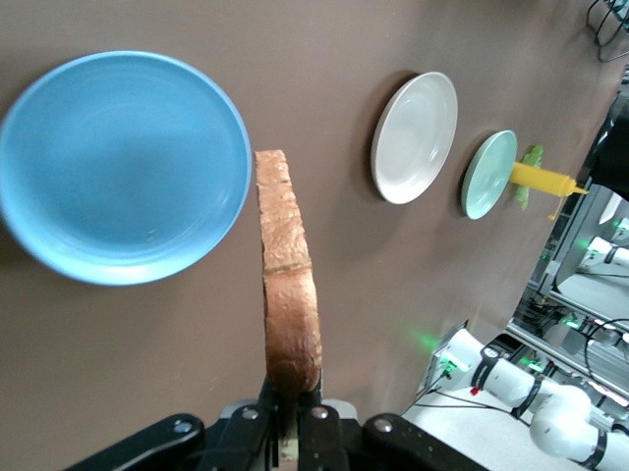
How far into the scene is the surface at x=281, y=297, counting from the camera? Tell me briefly.
Answer: Approximately 127mm.
How far into the scene is the surface at x=526, y=166, counting from the camera? Tell me briefly.
Answer: Approximately 875mm.
How far into the scene is the surface at x=40, y=45, counting from the camera? Tell me briefly.
Answer: Approximately 256mm.
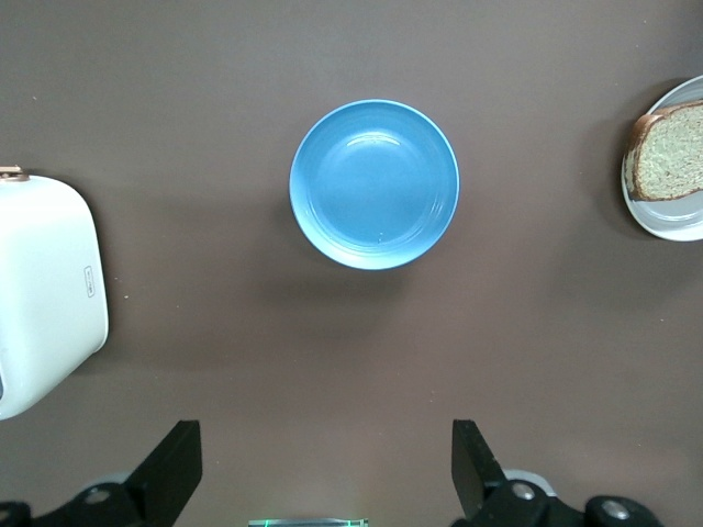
How far into the scene is the surface at x=288, y=78, counting from the camera? Tell me briefly.
Answer: Approximately 477mm.
How far into the scene is the surface at x=275, y=91, counting from the camera? Tell me briefly.
Answer: Approximately 481mm.
How far into the scene is the surface at x=657, y=23, counting from the camera? Tell me briefly.
Answer: Approximately 473mm.
